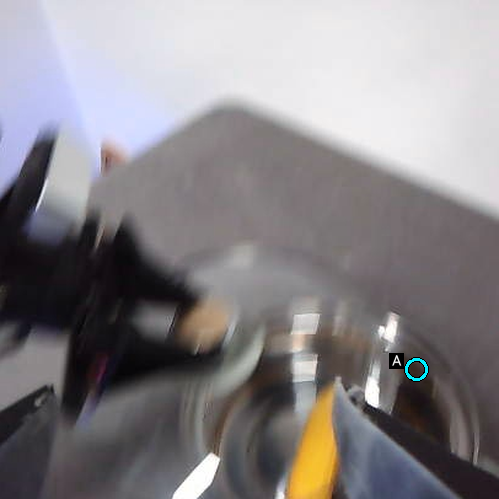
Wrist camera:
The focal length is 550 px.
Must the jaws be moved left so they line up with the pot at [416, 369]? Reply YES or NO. NO.
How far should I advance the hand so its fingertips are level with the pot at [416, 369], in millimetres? 319 mm.
